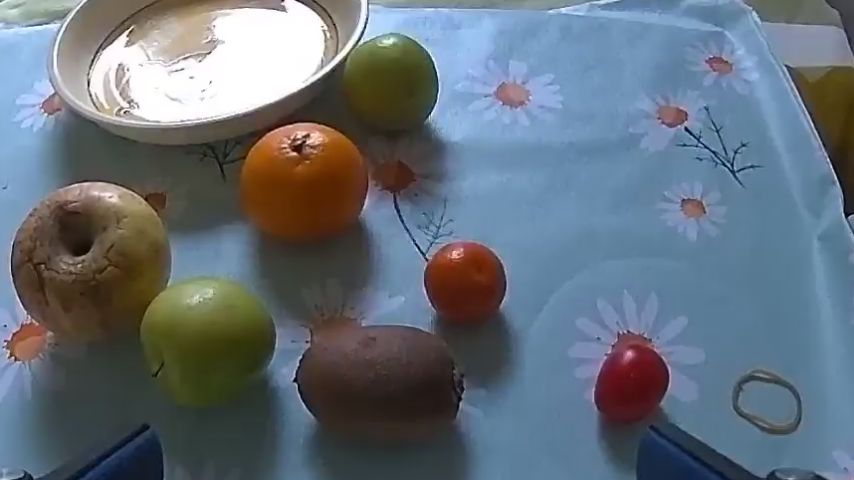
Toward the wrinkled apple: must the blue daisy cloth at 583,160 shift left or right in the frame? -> left
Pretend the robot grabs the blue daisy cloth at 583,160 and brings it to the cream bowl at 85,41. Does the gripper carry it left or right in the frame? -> left
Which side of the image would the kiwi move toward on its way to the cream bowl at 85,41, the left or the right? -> left
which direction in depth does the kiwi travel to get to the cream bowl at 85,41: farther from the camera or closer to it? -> farther
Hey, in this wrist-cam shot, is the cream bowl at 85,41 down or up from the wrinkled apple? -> up
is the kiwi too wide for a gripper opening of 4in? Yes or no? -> no
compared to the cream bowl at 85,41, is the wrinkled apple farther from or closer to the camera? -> closer
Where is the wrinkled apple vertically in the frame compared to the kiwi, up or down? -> up
